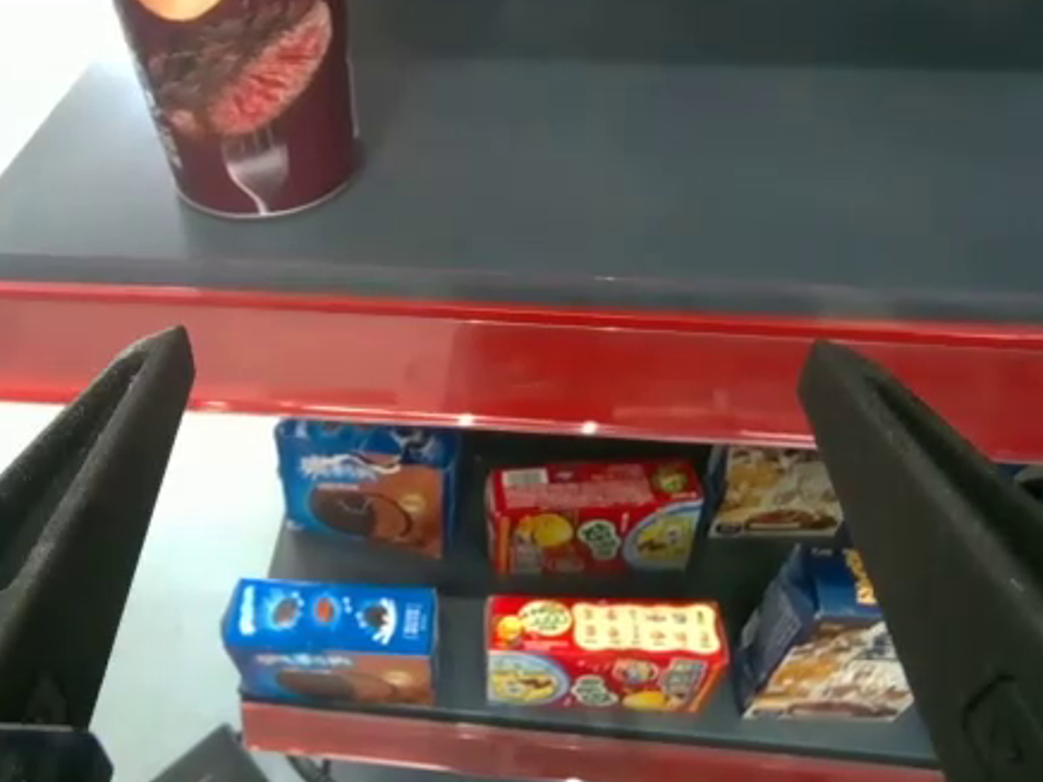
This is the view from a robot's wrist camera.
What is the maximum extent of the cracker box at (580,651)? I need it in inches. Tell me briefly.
5.8 inches.

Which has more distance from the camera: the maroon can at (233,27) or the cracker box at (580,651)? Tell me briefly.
The cracker box, it's more distant.

